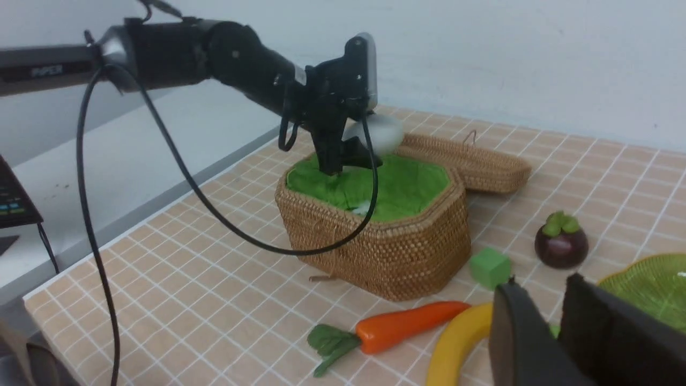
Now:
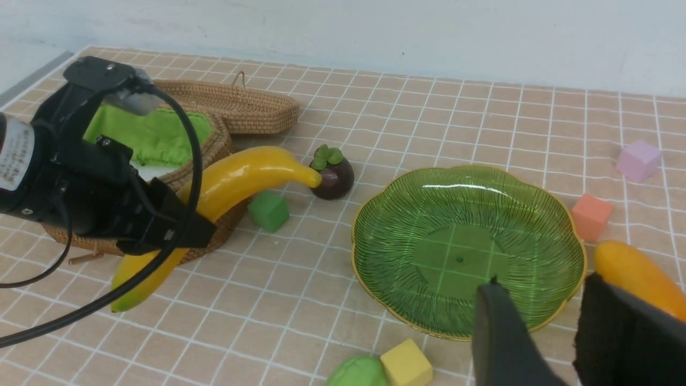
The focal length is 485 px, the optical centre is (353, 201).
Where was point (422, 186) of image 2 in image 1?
[674, 273]
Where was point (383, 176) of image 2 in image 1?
[622, 253]
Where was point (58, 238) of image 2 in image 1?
[301, 257]
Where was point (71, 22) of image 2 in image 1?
hidden
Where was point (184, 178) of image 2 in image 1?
[421, 223]
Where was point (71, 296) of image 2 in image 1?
[304, 309]
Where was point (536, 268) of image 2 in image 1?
out of view
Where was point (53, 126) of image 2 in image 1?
moved
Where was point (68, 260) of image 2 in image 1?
[308, 277]
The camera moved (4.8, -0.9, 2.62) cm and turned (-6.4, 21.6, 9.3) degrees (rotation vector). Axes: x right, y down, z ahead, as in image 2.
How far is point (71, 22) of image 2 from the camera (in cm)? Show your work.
Match in image 1: hidden, so can't triangulate
Depth ≈ 108.4 cm
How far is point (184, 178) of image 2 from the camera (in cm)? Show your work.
Match in image 1: (421, 223)
Lens distortion: small
Without the rotation = (421, 223) rotated by (6.4, -21.6, -9.3) degrees = (234, 172)
Parallax in x = 234 − 184 = 50 px
Pixels from centre = 234 − 353 = -119 px
Depth = (focal length × move right − pixels from centre × move ahead) ÷ parallax = (485 × 4.8 − (-119) × 2.62) ÷ 50 = (2328 − (-311.78)) ÷ 50 = 2639.78 ÷ 50 = 52.8 cm
